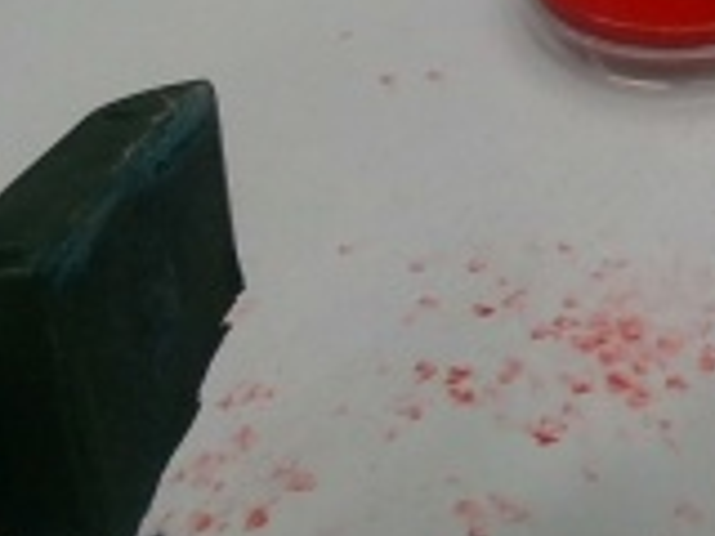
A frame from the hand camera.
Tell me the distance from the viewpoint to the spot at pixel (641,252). 18.7 cm.
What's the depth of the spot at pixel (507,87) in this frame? 22.6 cm.
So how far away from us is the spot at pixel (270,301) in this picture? 20.5 cm.
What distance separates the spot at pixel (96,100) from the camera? 26.1 cm.
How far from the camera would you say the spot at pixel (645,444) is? 16.3 cm.
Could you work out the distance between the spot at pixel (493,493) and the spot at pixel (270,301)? 6.4 cm.
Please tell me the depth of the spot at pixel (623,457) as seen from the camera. 16.3 cm.
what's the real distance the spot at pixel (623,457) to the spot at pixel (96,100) 16.7 cm.
